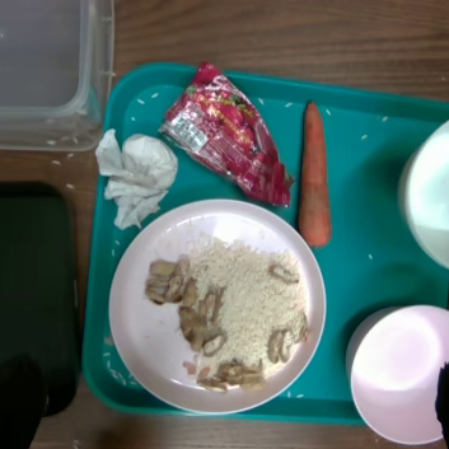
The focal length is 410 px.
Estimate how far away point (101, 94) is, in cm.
34.7
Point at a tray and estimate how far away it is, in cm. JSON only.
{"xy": [378, 125], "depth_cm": 38.7}
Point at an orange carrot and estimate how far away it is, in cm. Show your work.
Pixel: (313, 210)
Endpoints: (315, 104), (315, 246)
Size in the image = 246 − 104 = 142 px
True size ≈ 12.7 cm
Depth = focal length × true size ÷ size in the image = 410 × 12.7 ÷ 142 = 36.7 cm
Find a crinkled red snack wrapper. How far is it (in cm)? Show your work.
Pixel: (214, 126)
Endpoints: (181, 96), (284, 169)
Size in the image = √((284 − 181)² + (169 − 96)²) = 126 px
True size ≈ 10.6 cm
Depth = focal length × true size ÷ size in the image = 410 × 10.6 ÷ 126 = 34.5 cm
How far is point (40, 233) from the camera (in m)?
0.354
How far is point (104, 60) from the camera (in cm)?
35.3
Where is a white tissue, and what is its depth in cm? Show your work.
Pixel: (141, 169)
Endpoints: (108, 182), (177, 166)
Size in the image = √((177 − 108)² + (182 − 166)²) = 71 px
True size ≈ 5.7 cm
Depth = focal length × true size ÷ size in the image = 410 × 5.7 ÷ 71 = 32.9 cm
